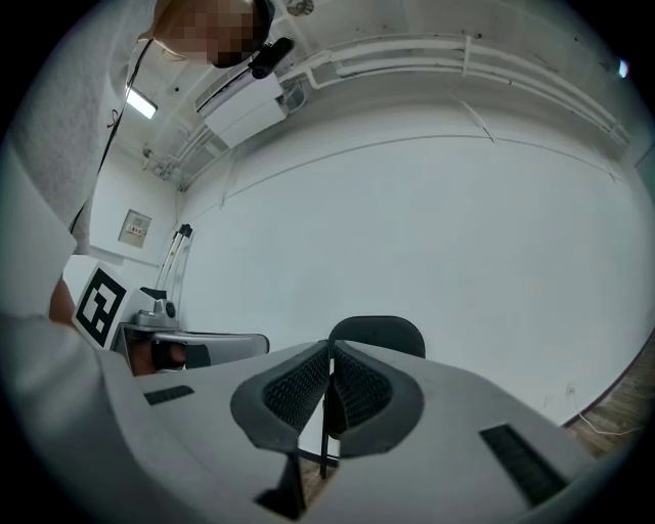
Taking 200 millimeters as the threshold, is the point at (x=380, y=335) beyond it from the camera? Yes.
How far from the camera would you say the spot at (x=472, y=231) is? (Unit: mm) The depth is 565 millimeters.
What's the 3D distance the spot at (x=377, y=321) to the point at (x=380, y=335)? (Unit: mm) 58 millimeters or so.
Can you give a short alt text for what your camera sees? Fisheye view of a pale-walled room
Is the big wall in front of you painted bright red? No, the wall is a pale whitish colour.
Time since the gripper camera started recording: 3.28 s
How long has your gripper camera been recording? It has been recording for 3.28 seconds.
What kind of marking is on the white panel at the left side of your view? It has a black-and-white square marker pattern, like a fiducial tag.
